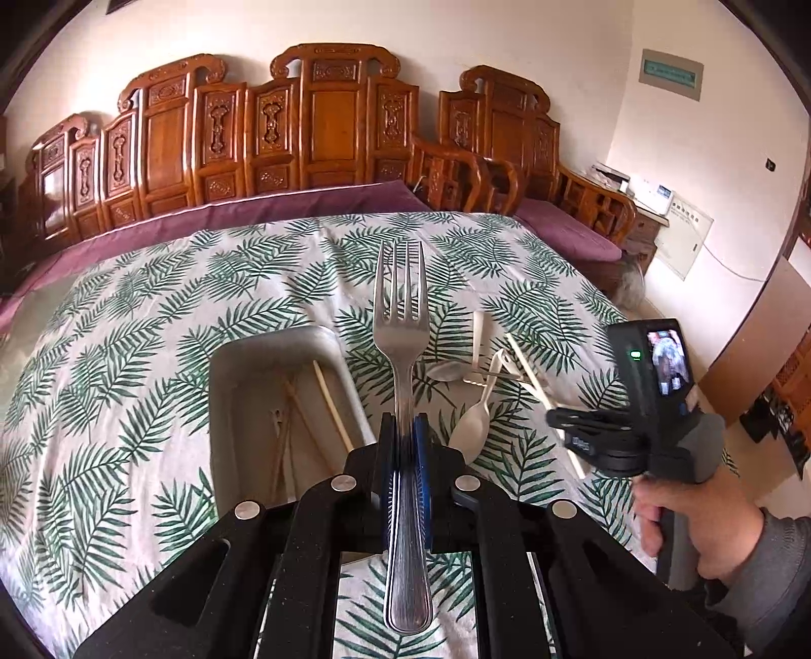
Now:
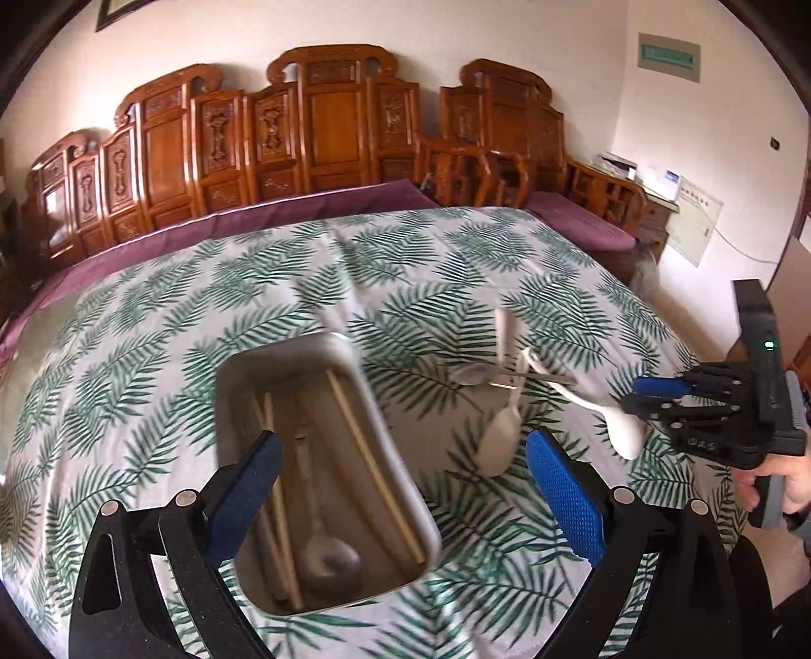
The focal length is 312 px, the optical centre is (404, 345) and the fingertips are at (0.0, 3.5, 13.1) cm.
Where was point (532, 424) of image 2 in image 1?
[501, 420]
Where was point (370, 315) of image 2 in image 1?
[356, 312]
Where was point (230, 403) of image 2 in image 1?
[222, 389]
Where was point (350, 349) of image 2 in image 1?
[335, 343]
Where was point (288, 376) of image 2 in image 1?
[276, 366]
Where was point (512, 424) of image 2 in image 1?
[482, 419]
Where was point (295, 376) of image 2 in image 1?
[282, 366]
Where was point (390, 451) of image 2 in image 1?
[368, 439]
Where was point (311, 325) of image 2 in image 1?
[300, 319]
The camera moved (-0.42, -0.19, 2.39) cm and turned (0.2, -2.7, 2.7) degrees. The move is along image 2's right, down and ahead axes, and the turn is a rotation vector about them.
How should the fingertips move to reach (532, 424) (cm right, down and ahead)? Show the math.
In image 1: (501, 420)
Lens distortion: too large to triangulate
Estimated depth ≈ 26.9 cm
Right of the camera ≈ 12.0 cm
Down from the camera ≈ 7.4 cm
Offset = (right, down, depth) − fingertips = (12.0, 7.4, 26.9) − (0.0, 3.5, 13.1) = (12.0, 3.9, 13.8) cm
If I closed now, would that point be between the fingertips? no
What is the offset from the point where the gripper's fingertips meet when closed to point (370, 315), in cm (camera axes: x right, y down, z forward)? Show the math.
In image 1: (356, 312)
Lens distortion: small
Without the rotation = (356, 312) rotated by (-0.2, 2.7, -2.7) degrees = (370, 315)
Disparity in x = 370 − 370 = 0 px, too small to triangulate
Estimated depth ≈ 36.6 cm
Right of the camera = (x − centre x) × depth / focal length = (370 − 404) × 36.6 / 312 = -4.0 cm
Down from the camera = (y − centre y) × depth / focal length = (315 − 345) × 36.6 / 312 = -3.5 cm
Offset = (right, down, depth) − fingertips = (-4.0, -3.5, 36.6) − (0.0, 3.5, 13.1) = (-4.0, -7.0, 23.5) cm
If I closed now, would that point be between the fingertips? no
